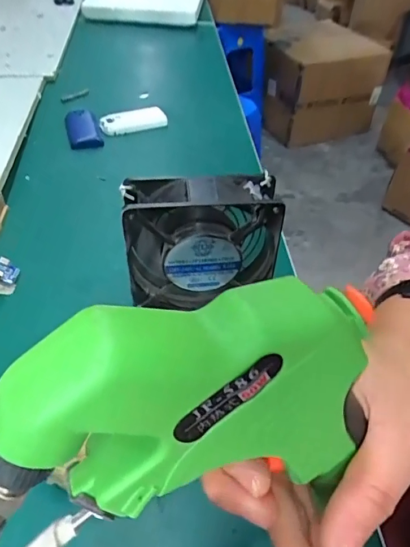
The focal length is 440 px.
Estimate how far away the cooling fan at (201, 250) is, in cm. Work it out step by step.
Edge pixels: (121, 222), (283, 222)
Actual span ≈ 13.5 cm
Span in pixels = 283 - 121 = 162 px
Distance from the camera = focal length × actual span / span in pixels = 440 × 13.5 / 162 = 36.7 cm
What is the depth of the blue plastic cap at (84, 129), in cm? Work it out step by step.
Edge pixels: (84, 109), (84, 149)
Actual span ≈ 5.5 cm
Span in pixels = 149 - 109 = 40 px
Distance from the camera = focal length × actual span / span in pixels = 440 × 5.5 / 40 = 60.5 cm
